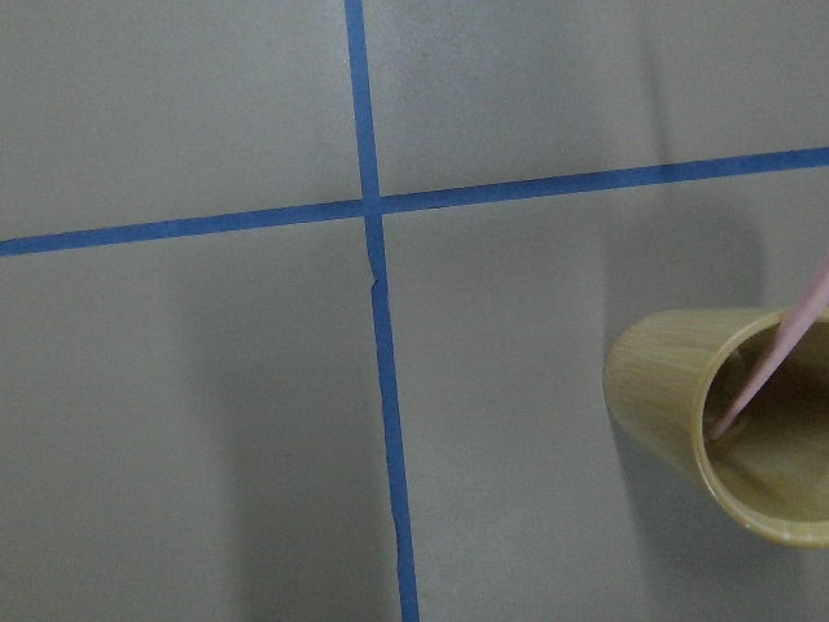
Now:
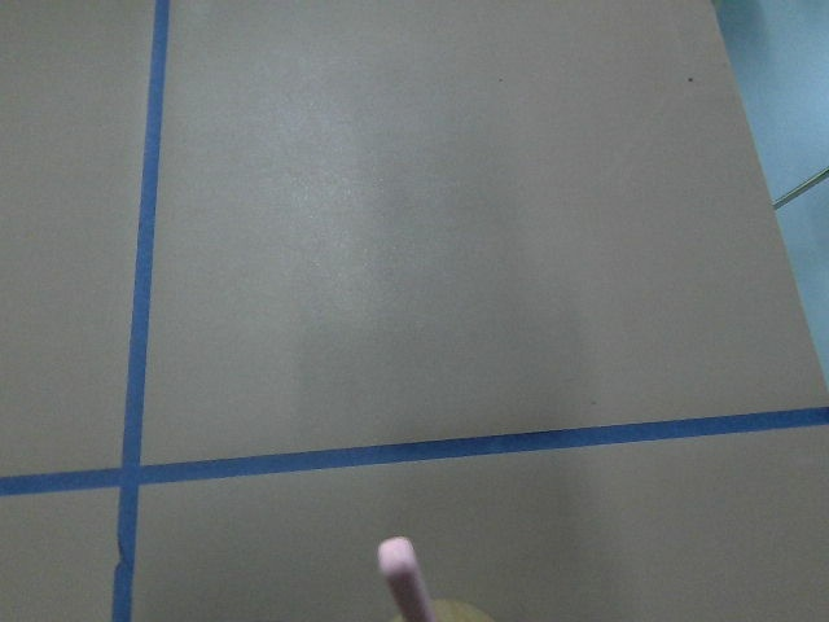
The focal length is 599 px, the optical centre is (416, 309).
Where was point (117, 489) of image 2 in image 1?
[362, 218]
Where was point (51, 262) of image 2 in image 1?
out of view
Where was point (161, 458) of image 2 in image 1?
[397, 189]
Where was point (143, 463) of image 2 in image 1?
[381, 194]
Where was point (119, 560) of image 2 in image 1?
[374, 280]
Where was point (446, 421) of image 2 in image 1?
[678, 144]
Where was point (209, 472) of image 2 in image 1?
[445, 200]
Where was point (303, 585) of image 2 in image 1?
[543, 298]
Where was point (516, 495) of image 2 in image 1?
[749, 214]
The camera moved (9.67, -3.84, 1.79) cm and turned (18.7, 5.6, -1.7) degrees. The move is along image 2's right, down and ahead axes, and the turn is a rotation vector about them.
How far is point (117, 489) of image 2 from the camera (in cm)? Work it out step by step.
Match in image 1: (362, 218)
Lens distortion: small
With the camera's turn undone = (362, 218) rotated by (-18.7, -5.6, 1.7) degrees = (301, 413)
Disparity in x = 301 - 117 = 184 px
Pixels from centre = 301 - 416 = -115 px
Depth = (focal length * move right - pixels from centre * move ahead) / disparity = (599 * 9.67 - (-115) * 1.79) / 184 = (5792.33 - (-205.85)) / 184 = 5998.18 / 184 = 32.6 cm
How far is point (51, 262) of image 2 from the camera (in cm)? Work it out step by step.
Match in image 1: out of view, so can't triangulate
Estimated depth ≈ 36.4 cm
